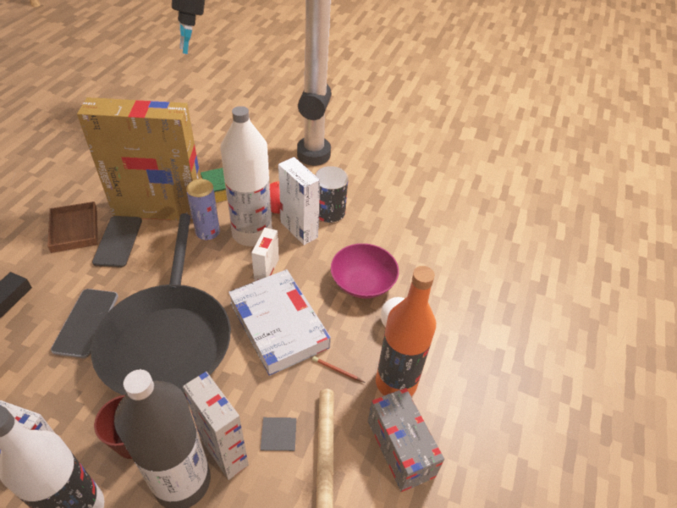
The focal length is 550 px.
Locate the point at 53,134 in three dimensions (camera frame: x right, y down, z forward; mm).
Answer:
(-731, -307, 1420)

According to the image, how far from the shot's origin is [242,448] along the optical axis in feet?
2.703

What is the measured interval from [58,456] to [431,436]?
1.690 feet

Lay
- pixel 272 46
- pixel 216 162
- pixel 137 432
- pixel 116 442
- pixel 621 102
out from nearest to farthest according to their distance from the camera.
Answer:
1. pixel 137 432
2. pixel 116 442
3. pixel 216 162
4. pixel 621 102
5. pixel 272 46

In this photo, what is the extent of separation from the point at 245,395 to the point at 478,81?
3.988 ft

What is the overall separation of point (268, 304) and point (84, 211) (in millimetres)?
512

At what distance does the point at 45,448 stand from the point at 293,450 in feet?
1.224

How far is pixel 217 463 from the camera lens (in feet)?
2.889

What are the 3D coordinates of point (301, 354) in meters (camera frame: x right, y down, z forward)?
(-0.066, 0.181, 0.999)

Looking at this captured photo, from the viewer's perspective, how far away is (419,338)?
828 mm

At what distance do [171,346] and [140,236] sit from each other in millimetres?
303

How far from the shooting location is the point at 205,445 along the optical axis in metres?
0.896

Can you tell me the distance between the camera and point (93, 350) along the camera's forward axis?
3.141ft

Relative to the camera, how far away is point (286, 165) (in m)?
1.120

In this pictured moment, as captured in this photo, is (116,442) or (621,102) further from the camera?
(621,102)

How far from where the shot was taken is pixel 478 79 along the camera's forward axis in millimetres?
1701

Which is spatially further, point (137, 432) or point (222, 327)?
point (222, 327)

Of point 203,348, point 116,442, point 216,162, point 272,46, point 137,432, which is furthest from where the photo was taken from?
point 272,46

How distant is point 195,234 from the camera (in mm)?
1199

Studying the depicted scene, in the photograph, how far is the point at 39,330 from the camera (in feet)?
3.374

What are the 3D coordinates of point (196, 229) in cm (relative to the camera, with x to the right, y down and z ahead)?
(-30.2, -5.3, 117.7)

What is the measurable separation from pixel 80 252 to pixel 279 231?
0.418 metres

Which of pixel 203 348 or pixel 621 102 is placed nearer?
pixel 203 348
